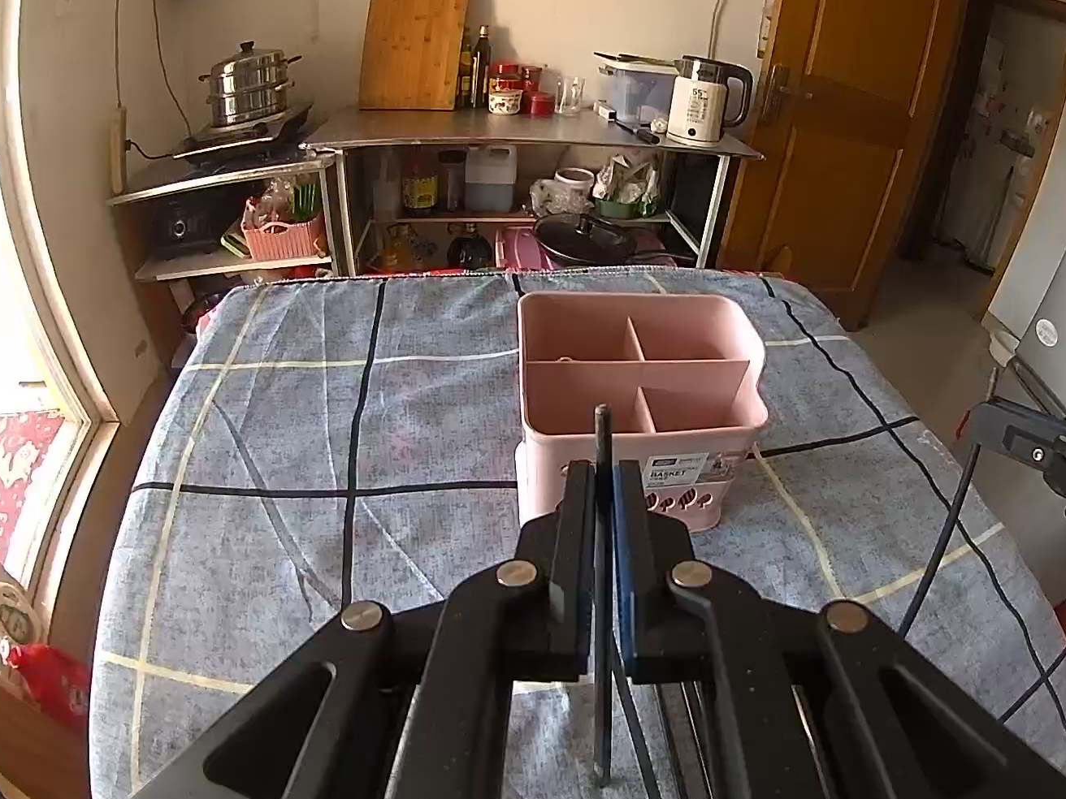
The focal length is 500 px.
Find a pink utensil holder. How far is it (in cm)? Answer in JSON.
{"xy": [673, 366], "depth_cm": 31.0}
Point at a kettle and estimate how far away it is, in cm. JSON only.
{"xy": [695, 121], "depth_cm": 119.7}
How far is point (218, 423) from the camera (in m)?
0.342
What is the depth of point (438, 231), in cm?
158.0
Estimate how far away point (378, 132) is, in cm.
107.3
